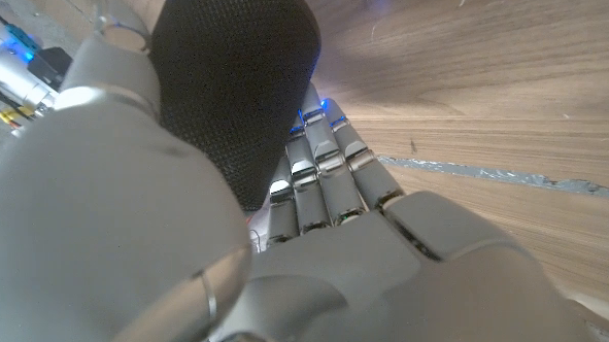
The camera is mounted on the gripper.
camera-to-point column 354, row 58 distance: 201 mm
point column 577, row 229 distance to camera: 224 mm
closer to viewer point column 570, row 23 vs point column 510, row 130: Point column 570, row 23
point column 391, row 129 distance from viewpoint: 250 mm
